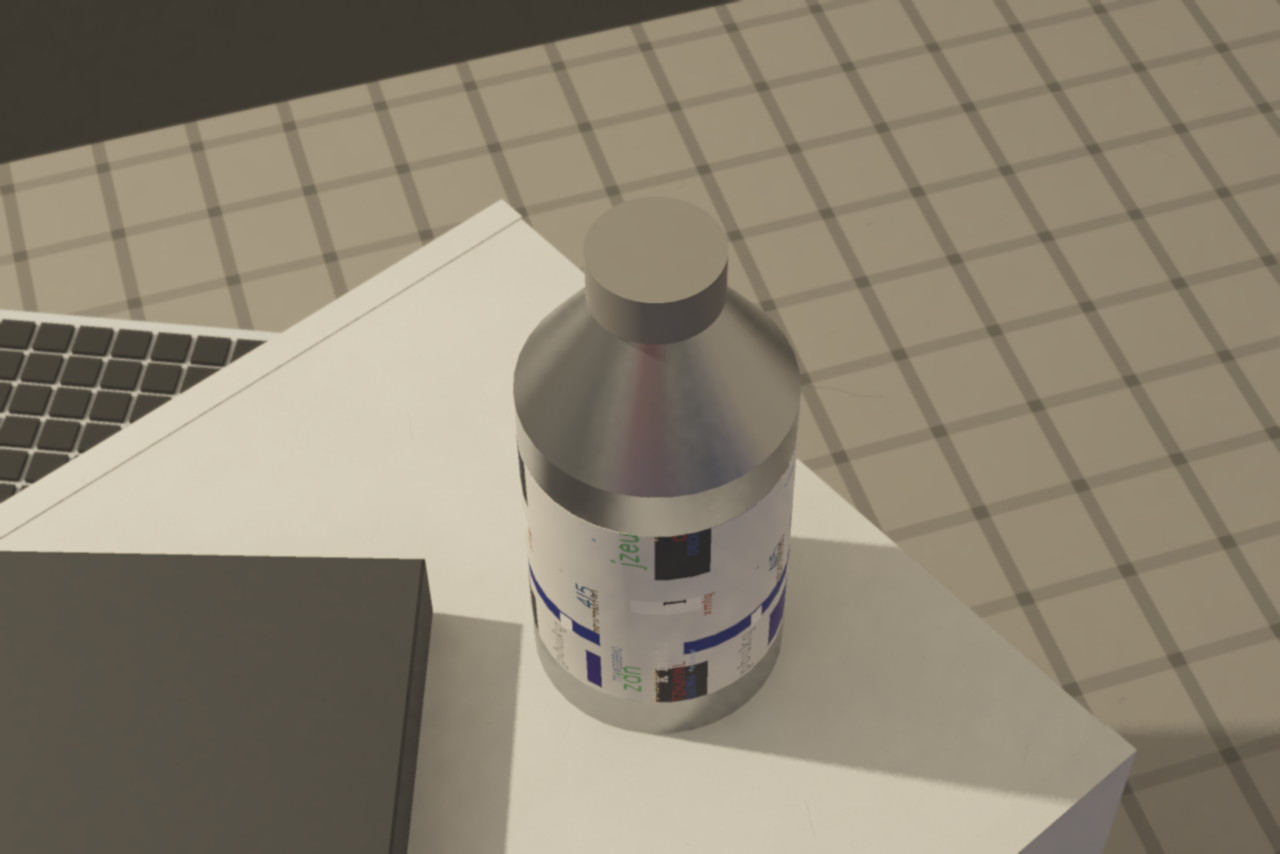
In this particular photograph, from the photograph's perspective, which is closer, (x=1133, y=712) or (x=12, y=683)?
(x=12, y=683)

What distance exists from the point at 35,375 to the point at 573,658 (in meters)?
0.559

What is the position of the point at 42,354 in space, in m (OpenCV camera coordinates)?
(-0.280, -0.034, 1.022)

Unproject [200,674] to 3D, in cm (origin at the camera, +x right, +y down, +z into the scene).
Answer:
(-10.6, 6.0, 52.5)

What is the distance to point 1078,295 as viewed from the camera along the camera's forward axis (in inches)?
41.76

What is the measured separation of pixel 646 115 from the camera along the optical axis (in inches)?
44.95

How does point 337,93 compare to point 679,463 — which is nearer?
point 679,463

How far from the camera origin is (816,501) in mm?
586

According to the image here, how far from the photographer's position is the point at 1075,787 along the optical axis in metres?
0.531

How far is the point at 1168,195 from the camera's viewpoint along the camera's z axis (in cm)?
110.2

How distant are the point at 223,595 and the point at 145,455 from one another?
0.075 meters

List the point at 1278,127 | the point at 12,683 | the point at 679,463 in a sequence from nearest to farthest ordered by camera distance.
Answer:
the point at 679,463 < the point at 12,683 < the point at 1278,127

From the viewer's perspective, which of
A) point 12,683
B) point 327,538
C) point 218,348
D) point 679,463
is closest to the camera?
point 679,463

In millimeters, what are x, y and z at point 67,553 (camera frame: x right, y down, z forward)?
(-144, 32, 548)

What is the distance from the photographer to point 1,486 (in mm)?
974

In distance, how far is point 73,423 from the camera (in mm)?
996

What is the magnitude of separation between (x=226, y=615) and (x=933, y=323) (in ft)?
1.894

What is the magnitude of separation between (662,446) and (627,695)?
0.092 meters

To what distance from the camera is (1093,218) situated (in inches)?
43.01

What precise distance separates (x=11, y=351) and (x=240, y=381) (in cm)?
44.9

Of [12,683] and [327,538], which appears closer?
[12,683]

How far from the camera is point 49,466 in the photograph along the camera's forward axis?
0.981m

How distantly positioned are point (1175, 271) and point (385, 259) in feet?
1.276
